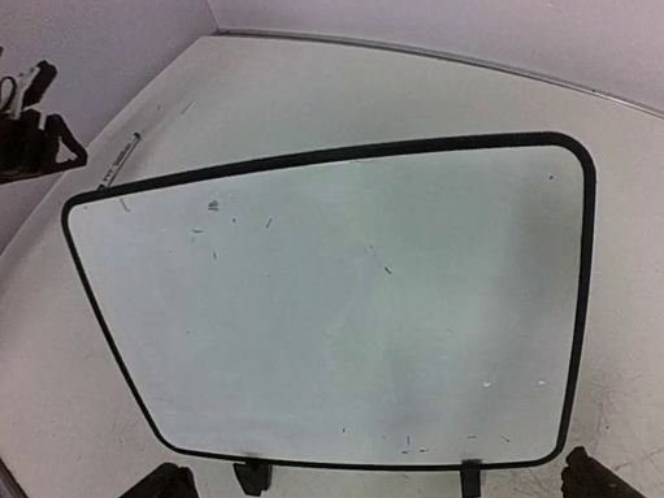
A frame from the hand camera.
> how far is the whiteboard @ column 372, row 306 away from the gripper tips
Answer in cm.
About 13.5 cm.
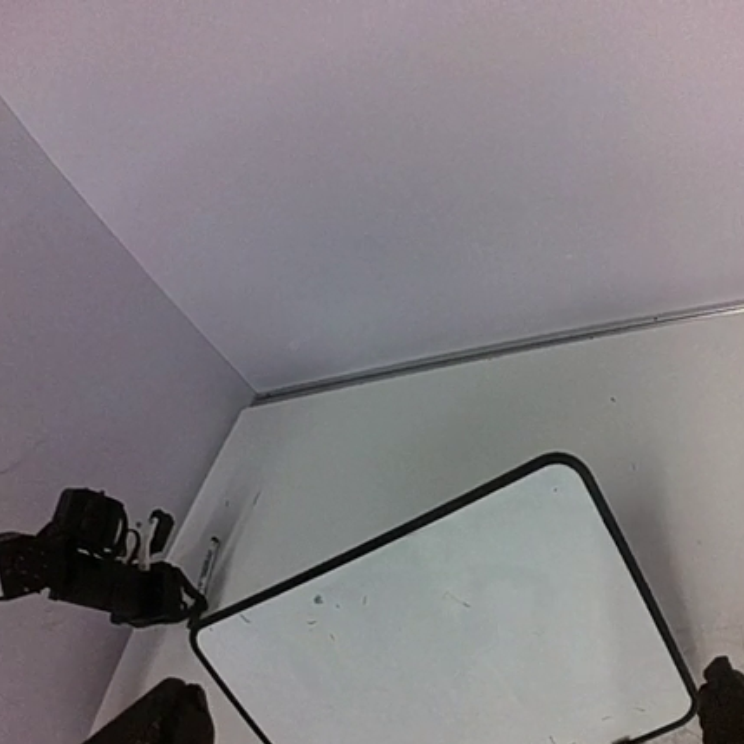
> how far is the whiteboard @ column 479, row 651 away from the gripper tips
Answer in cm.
About 27.0 cm.
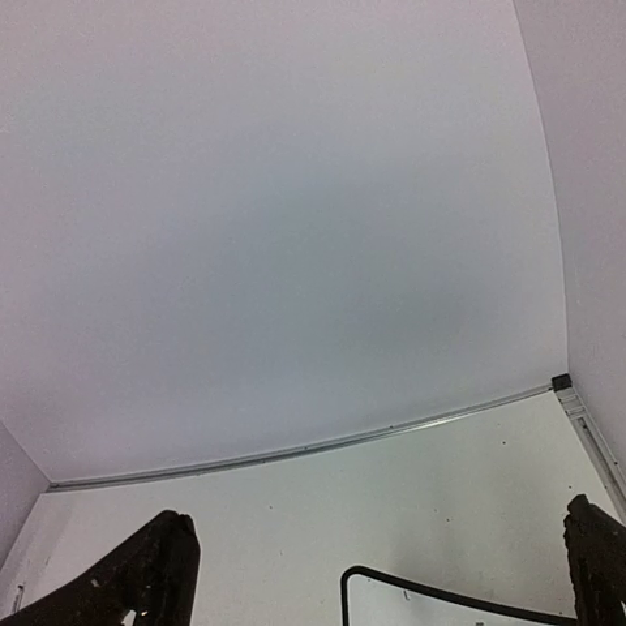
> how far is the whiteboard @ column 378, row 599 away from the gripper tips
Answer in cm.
About 25.9 cm.
